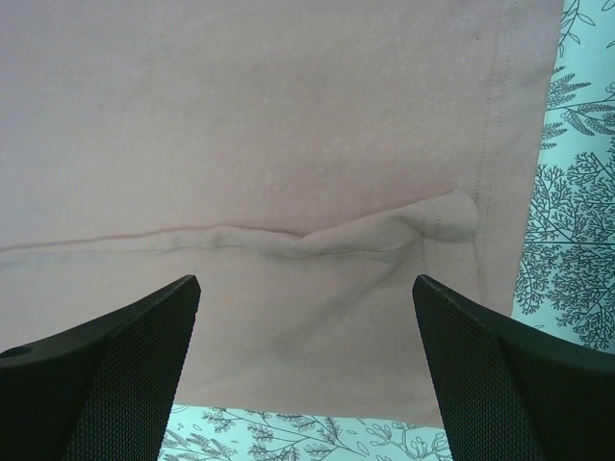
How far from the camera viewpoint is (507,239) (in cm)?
19.5

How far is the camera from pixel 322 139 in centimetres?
20.6

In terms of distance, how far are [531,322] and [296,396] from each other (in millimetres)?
146

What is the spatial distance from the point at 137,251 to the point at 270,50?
15.1 centimetres

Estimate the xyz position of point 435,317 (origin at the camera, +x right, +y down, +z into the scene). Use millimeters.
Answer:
(42, 28, 123)

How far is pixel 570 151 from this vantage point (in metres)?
0.180

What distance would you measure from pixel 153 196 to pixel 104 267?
2.60 inches

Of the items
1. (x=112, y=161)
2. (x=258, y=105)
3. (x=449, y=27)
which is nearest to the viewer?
(x=449, y=27)

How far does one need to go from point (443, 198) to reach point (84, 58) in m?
0.226

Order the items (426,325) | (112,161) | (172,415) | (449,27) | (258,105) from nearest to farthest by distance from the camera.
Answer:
(426,325) → (449,27) → (258,105) → (112,161) → (172,415)

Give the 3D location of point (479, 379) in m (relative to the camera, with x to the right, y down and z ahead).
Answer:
(0.042, 0.036, 0.091)

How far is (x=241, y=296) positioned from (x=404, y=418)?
125mm

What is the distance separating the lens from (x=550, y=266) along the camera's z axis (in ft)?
0.632

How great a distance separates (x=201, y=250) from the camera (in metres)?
0.237

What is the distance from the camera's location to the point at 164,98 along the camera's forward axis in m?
0.221

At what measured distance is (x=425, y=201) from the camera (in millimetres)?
200

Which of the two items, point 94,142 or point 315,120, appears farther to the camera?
point 94,142

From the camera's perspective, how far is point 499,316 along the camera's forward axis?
3.93 inches

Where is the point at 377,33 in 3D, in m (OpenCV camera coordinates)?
(0.035, -0.099, 0.189)

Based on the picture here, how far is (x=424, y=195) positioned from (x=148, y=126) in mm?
166

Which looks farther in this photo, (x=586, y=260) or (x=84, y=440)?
(x=586, y=260)

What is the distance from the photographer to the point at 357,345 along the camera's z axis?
226 mm

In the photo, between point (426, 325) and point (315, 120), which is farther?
point (315, 120)
